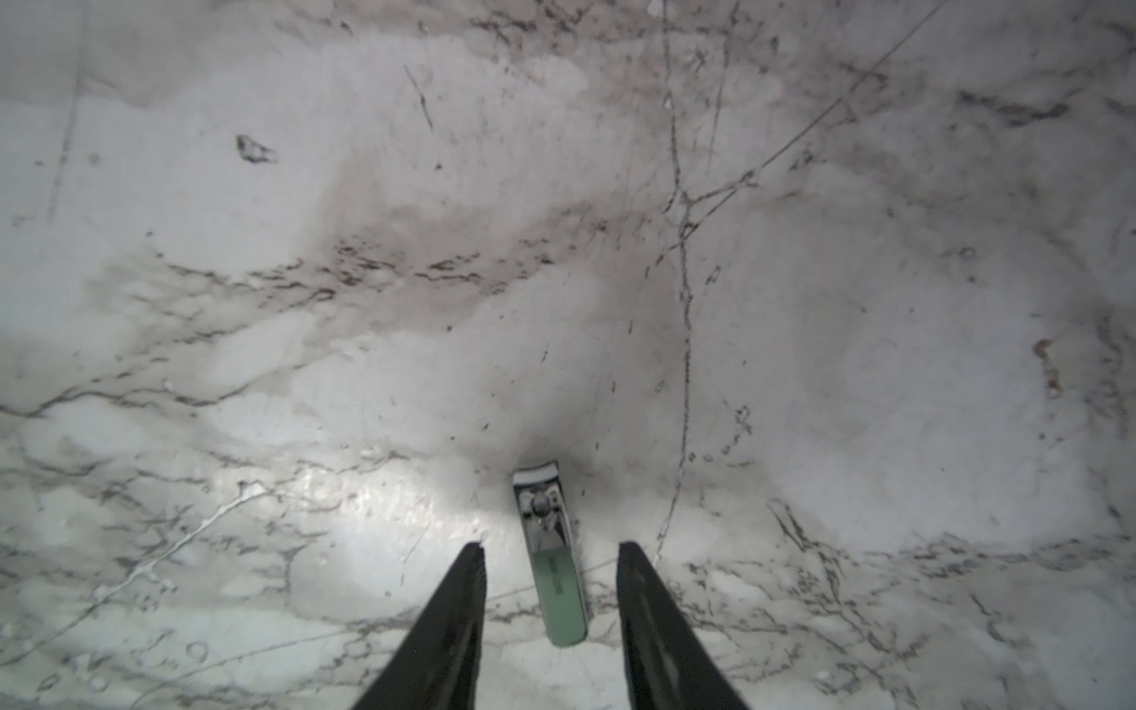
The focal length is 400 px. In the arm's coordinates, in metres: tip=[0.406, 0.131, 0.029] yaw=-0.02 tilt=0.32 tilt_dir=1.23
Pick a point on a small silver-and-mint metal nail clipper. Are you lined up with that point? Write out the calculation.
Small silver-and-mint metal nail clipper: pixel (549, 557)
Spot straight below the gripper: (553, 545)
Offset right in the image ≈ -0.001 m
Offset up in the image ≈ -0.004 m
Image right, in the arm's axes = (cos(yaw), sin(yaw)) = (cos(-0.02), sin(-0.02)) = (1.000, -0.020)
Image up, in the arm's axes = (-sin(yaw), cos(yaw)) = (0.020, 1.000)
Move = offset right * image right + offset up * image up = -0.001 * (1.000, -0.020) + (-0.004) * (0.020, 1.000) = (-0.001, -0.004) m
Goal = tip + move = (0.406, 0.131) + (-0.001, -0.004) = (0.405, 0.127) m
Length of the move = sqrt((-0.001)^2 + (-0.004)^2) = 0.004 m
Lined up (within 0.02 m)? 0.004 < 0.02, so yes
